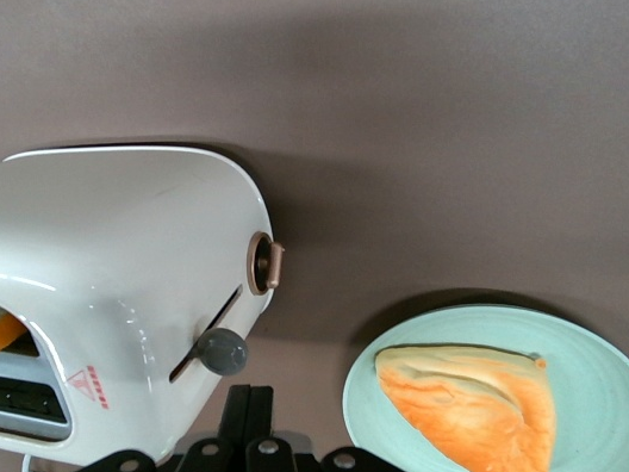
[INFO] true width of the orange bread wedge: 78 mm
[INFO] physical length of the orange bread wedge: 111 mm
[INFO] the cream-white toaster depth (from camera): 185 mm
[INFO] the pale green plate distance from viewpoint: 288 mm
